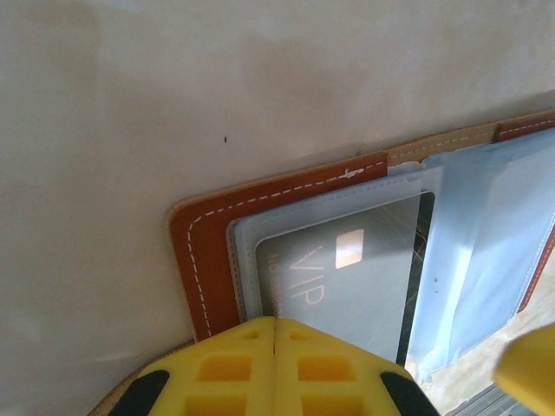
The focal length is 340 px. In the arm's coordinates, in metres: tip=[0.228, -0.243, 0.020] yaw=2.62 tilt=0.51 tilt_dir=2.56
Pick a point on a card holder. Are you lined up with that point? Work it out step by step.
Card holder: pixel (201, 252)
Going straight down, the gripper lands at: (261, 316)
Error right in the image ≈ -0.016 m
Error up in the image ≈ 0.030 m
Image right, in the arm's axes = (cos(yaw), sin(yaw)) = (cos(2.62), sin(2.62)) = (-0.867, 0.498)
Image up, in the arm's axes = (-sin(yaw), cos(yaw)) = (-0.498, -0.867)
Move = error right · image right + error up · image up = -0.016 · (-0.867, 0.498) + 0.030 · (-0.498, -0.867) = (-0.001, -0.034) m
Target = tip + move = (0.228, -0.243) + (-0.001, -0.034) = (0.227, -0.277) m
Length of the move = √((-0.001)² + (-0.034)²) = 0.034 m
Lined up (within 0.02 m)? 0.034 ≥ 0.02, so no
